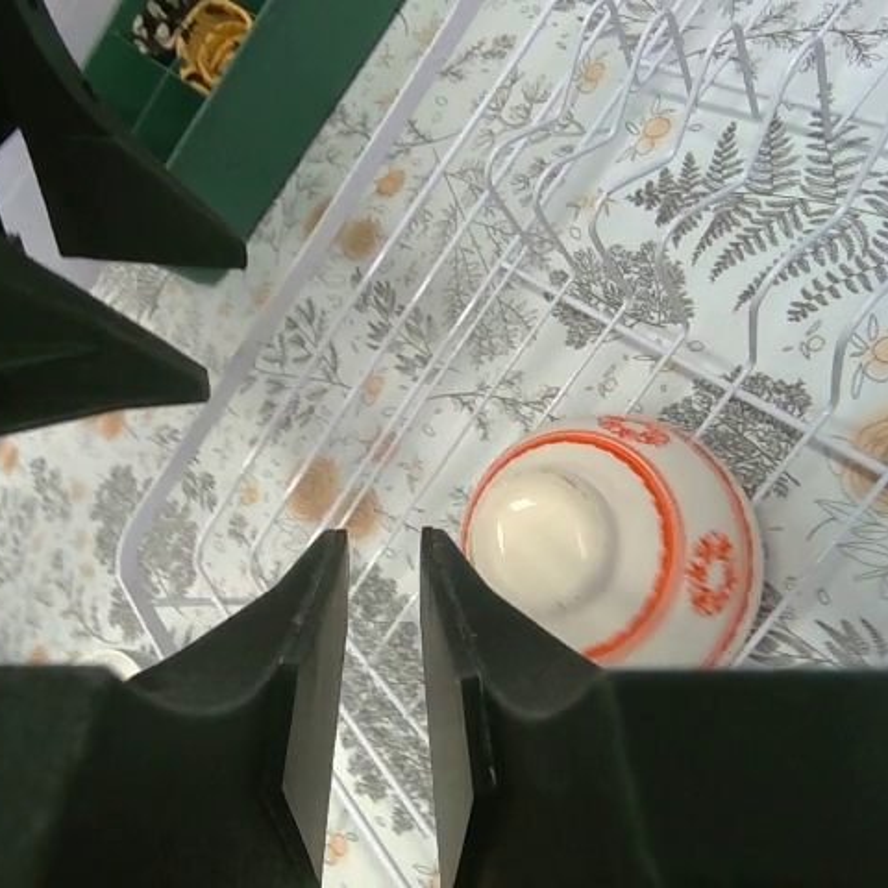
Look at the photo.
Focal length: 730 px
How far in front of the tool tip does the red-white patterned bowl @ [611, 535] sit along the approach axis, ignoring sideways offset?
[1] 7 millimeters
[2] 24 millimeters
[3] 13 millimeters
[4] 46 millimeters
[4] 46 millimeters

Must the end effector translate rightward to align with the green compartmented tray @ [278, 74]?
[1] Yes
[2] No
[2] No

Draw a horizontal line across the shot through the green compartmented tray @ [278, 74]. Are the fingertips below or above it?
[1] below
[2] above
[1] below

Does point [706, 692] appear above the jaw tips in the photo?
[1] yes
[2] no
[2] no

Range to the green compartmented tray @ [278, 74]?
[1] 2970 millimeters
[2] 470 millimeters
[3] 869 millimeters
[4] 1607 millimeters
[2] 470 millimeters

